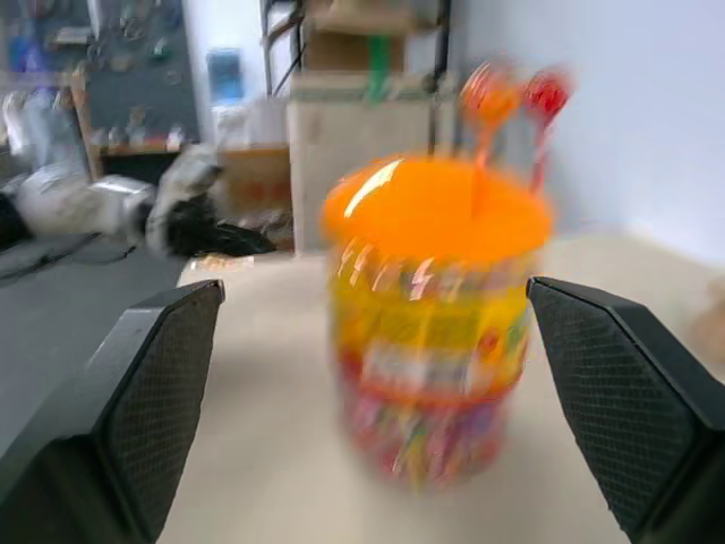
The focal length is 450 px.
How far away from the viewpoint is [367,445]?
0.329 meters

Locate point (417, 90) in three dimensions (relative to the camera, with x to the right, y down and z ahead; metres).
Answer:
(0.155, -0.446, 1.089)

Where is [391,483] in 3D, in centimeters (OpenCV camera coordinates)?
(2.7, 15.4, 32.7)

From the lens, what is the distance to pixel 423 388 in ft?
0.917

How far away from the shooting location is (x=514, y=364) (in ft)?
0.924

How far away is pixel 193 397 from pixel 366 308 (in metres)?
0.192

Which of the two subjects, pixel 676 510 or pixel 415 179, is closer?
pixel 676 510

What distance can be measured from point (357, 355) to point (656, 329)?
227 mm

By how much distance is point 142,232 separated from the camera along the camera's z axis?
437 mm

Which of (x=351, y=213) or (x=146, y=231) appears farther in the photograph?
(x=146, y=231)

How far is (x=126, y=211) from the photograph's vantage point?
0.431 metres

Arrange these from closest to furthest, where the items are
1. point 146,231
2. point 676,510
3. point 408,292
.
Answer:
point 676,510
point 408,292
point 146,231

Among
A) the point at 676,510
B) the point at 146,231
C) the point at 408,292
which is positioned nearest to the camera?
the point at 676,510

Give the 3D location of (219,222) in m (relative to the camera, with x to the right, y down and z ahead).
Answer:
(-0.135, -0.050, 0.449)

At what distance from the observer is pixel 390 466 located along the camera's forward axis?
0.326m

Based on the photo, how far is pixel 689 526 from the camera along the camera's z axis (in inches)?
2.39

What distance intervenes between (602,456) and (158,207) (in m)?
0.429

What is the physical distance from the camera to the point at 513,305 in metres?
0.260

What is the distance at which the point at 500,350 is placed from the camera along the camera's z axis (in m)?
0.269

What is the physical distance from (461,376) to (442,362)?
0.63 inches

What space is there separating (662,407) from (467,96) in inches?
7.76
